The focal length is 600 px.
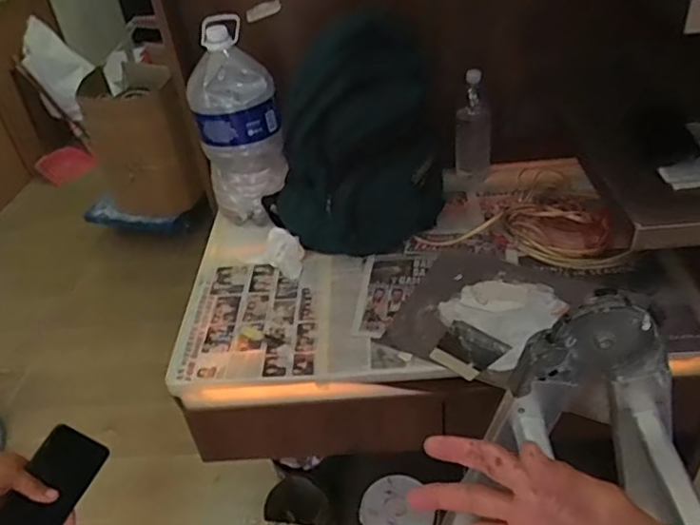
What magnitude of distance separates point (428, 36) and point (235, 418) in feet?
2.593

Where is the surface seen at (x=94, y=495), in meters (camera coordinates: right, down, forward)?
(-0.725, 0.660, 1.705)

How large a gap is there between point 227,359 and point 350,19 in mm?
670

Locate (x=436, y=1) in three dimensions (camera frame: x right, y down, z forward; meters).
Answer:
(0.151, -0.457, 1.052)

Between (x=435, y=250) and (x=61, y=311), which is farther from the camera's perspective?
(x=61, y=311)

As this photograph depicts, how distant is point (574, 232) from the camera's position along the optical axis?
1.169 meters

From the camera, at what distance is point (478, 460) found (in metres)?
0.417

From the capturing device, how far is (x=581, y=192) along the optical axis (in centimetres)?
125.3

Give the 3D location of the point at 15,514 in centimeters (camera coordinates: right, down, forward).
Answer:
(-39.0, 29.4, 70.2)

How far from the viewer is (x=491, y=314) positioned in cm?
105.0

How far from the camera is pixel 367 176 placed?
1.195 meters

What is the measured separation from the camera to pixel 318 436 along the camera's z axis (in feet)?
3.582

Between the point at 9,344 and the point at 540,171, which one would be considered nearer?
the point at 540,171

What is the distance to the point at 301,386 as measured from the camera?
3.231 ft

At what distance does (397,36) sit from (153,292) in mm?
1676

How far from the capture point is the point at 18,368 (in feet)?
6.925

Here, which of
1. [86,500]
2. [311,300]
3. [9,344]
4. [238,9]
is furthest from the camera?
[9,344]

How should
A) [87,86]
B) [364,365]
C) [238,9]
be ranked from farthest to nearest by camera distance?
1. [87,86]
2. [238,9]
3. [364,365]

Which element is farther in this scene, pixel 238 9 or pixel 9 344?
pixel 9 344

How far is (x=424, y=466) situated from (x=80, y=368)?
4.421ft

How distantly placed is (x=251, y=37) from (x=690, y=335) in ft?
3.310

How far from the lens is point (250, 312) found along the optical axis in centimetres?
110.1

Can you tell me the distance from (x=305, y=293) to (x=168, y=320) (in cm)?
141.8
